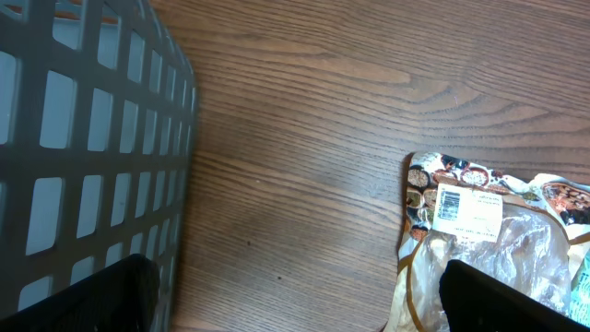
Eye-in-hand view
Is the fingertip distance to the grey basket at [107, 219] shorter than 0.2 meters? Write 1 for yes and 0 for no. 1
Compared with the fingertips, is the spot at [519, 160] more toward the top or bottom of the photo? top
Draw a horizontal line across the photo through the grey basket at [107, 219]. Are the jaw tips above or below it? below
